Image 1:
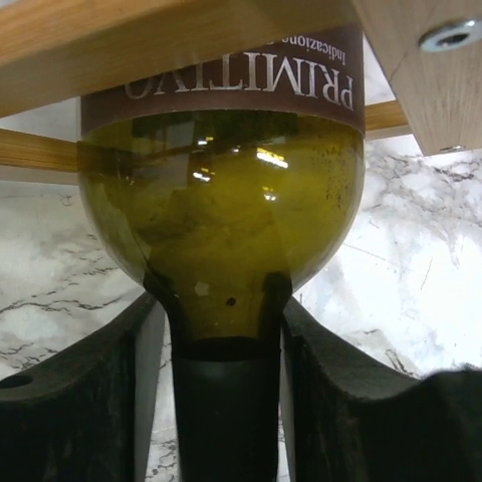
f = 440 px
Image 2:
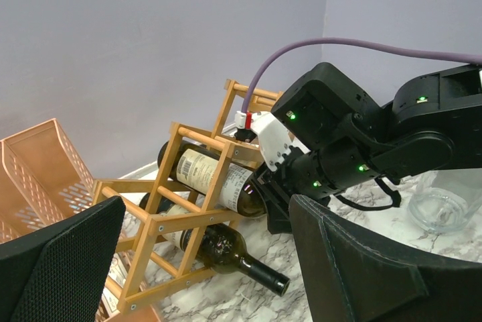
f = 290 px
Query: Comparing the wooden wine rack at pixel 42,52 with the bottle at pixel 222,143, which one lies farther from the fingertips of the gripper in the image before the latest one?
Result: the wooden wine rack
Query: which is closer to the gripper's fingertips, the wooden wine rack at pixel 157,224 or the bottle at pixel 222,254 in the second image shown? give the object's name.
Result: the wooden wine rack
